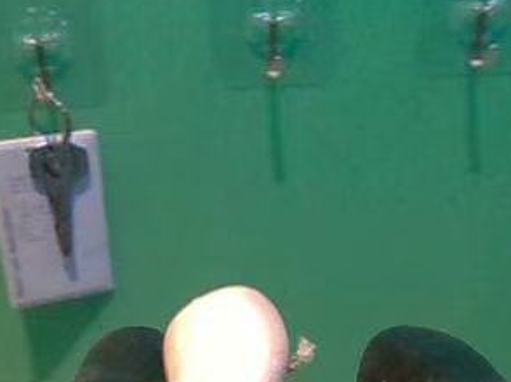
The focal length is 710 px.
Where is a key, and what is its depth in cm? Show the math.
Location: (58, 165)
Endpoints: (59, 143), (59, 243)
Size in the image = 243 - 143 = 100 px
Actual size ~ 4.8 cm
Distance from the camera = focal length * actual size / size in the image = 710 * 4.8 / 100 = 34.1 cm
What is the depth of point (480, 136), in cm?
33.7
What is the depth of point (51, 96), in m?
0.318
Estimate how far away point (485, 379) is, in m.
0.078
